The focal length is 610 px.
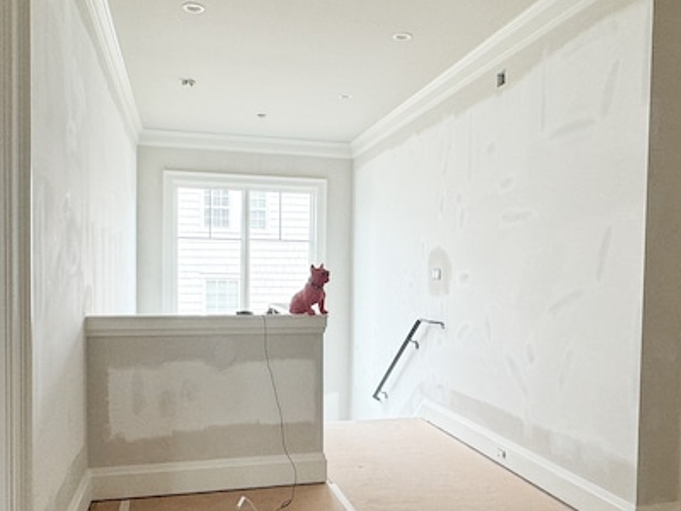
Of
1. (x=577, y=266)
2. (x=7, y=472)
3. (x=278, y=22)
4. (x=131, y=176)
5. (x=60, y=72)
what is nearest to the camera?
(x=7, y=472)

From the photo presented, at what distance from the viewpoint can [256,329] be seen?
3.57 metres

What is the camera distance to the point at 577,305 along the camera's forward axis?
330cm

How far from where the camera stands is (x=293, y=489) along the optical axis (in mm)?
3508

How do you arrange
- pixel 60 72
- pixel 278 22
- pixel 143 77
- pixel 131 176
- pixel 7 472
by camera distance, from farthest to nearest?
pixel 131 176 > pixel 143 77 > pixel 278 22 > pixel 60 72 > pixel 7 472

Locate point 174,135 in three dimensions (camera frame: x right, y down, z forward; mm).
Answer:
(-1991, -1428, 7437)

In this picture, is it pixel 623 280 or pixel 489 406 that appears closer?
pixel 623 280

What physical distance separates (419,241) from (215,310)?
10.5ft

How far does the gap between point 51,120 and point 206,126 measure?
15.4 feet

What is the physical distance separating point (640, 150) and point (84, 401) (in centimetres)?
312

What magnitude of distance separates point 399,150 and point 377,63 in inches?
60.4

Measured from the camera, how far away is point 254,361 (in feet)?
11.7

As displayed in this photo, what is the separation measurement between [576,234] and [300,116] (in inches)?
152

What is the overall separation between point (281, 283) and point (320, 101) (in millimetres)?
2787

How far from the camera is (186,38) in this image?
4.39 m

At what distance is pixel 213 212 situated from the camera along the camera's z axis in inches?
304

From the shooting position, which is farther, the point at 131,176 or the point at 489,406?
the point at 131,176

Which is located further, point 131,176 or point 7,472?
point 131,176

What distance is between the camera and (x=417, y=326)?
553cm

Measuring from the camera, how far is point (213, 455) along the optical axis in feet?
11.5

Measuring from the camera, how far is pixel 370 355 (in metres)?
7.03

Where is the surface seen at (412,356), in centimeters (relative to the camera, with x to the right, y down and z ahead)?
(69, 97, 568)

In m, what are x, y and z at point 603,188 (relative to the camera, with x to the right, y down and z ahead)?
(1.36, -0.34, 3.14)
